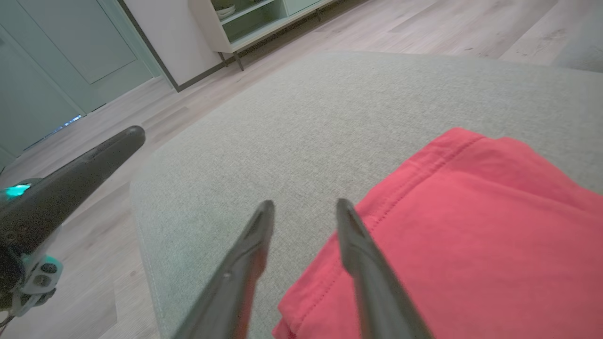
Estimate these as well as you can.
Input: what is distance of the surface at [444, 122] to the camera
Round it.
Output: 0.2 m
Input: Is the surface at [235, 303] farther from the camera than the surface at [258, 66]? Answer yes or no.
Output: No
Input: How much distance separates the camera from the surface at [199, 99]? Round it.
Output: 1.6 m
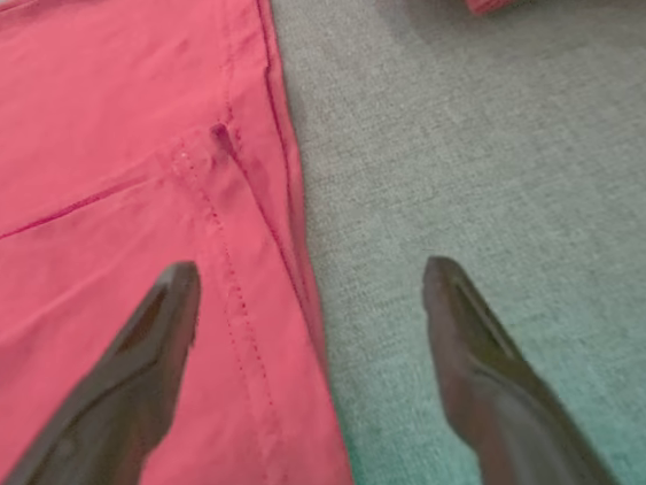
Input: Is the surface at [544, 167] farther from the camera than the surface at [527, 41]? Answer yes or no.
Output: No
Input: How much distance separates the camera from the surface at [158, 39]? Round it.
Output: 0.2 m
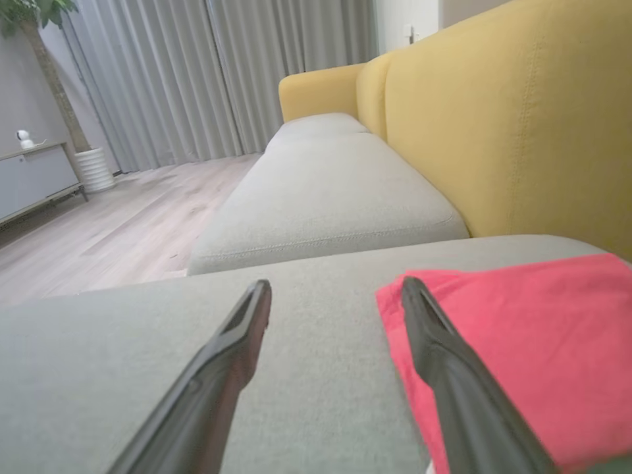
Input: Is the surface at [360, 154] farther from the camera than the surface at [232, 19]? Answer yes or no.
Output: No
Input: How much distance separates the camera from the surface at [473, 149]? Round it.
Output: 0.6 m
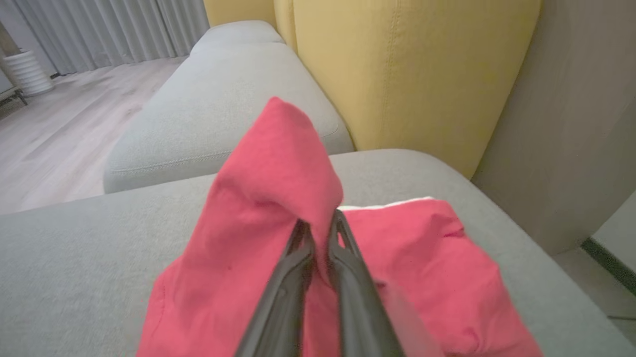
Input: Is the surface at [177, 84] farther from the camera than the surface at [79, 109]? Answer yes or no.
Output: No
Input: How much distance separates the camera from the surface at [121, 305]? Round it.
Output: 0.2 m
